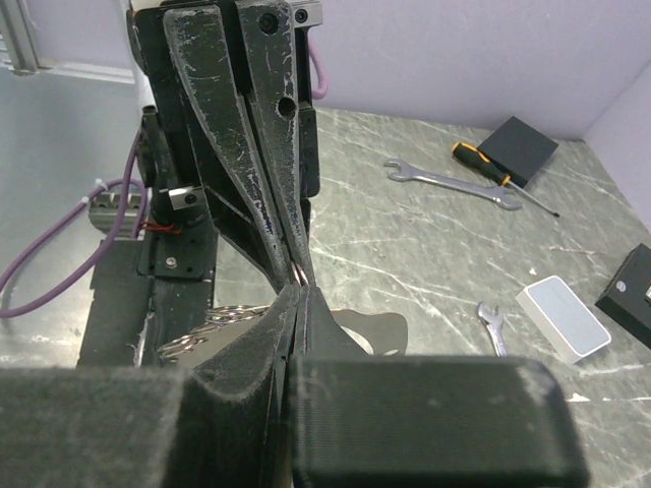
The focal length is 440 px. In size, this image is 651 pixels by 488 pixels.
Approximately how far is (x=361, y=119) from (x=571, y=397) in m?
0.513

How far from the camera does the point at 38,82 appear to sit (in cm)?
63.0

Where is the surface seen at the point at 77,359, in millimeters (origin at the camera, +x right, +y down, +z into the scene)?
(-233, 108, 410)

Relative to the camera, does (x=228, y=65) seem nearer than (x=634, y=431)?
Yes

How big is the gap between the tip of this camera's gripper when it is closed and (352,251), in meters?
0.423

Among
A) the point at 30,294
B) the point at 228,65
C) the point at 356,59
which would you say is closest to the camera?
the point at 228,65

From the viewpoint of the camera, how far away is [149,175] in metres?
0.432

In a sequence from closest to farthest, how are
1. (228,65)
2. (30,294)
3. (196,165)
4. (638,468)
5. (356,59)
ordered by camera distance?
(228,65) → (196,165) → (30,294) → (638,468) → (356,59)

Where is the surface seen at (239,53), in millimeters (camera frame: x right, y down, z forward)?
(-35, -77, 177)

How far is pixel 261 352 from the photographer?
0.289ft

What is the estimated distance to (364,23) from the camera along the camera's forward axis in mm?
670

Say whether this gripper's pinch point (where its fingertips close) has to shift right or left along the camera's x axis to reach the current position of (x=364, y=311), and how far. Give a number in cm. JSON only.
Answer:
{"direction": "right", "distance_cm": 5.3}

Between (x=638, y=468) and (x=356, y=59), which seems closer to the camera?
(x=638, y=468)

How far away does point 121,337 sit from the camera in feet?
1.414

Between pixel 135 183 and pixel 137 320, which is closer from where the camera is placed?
pixel 137 320

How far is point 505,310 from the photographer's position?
56.6 centimetres

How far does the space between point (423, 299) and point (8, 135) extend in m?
0.569

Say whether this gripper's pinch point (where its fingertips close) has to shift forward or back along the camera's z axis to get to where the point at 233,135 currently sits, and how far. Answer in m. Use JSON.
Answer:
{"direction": "forward", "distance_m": 0.026}

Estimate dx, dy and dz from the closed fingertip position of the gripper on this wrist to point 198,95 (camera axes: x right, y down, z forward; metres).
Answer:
(-0.042, -0.076, 0.022)

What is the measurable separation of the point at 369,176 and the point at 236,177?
0.512 meters

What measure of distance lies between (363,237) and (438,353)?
6.94 inches

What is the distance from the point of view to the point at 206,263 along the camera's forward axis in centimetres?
50.5

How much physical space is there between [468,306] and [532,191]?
0.294 m

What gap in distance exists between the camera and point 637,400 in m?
0.528

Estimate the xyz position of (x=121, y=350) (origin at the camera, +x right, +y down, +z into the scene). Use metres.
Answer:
(-0.198, 0.103, 0.424)

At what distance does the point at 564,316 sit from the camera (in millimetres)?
554

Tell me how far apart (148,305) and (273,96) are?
34.7 cm
